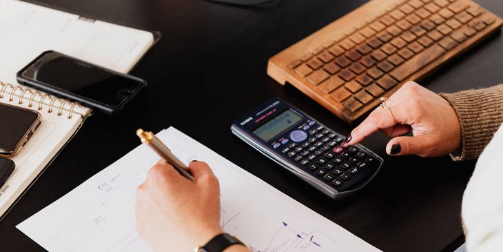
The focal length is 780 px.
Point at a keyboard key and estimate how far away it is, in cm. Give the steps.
Pixel: (417, 62)
Opposite edges: (392, 76), (442, 47)
Size in the image = √((442 − 392)² + (76 − 47)²) = 58 px
Physical size ≈ 6.6 cm
Depth = focal length × physical size ÷ size in the image = 780 × 6.6 ÷ 58 = 88.8 cm
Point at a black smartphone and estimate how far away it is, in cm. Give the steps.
Pixel: (80, 81)
Opposite edges: (21, 69), (136, 94)
Size in the image = √((136 − 21)² + (94 − 69)²) = 118 px
Physical size ≈ 12.9 cm
Depth = focal length × physical size ÷ size in the image = 780 × 12.9 ÷ 118 = 85.3 cm
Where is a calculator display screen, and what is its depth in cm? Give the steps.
Pixel: (277, 125)
Opposite edges: (257, 135), (297, 114)
Size in the image = √((297 − 257)² + (135 − 114)²) = 45 px
Physical size ≈ 4.8 cm
Depth = focal length × physical size ÷ size in the image = 780 × 4.8 ÷ 45 = 83.2 cm
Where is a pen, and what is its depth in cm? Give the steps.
Pixel: (164, 152)
Opposite edges: (138, 129), (193, 179)
Size in the image = √((193 − 138)² + (179 − 129)²) = 74 px
Physical size ≈ 6.7 cm
Depth = focal length × physical size ÷ size in the image = 780 × 6.7 ÷ 74 = 70.6 cm
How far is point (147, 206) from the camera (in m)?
0.711
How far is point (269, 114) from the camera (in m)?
0.828
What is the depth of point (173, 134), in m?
0.822
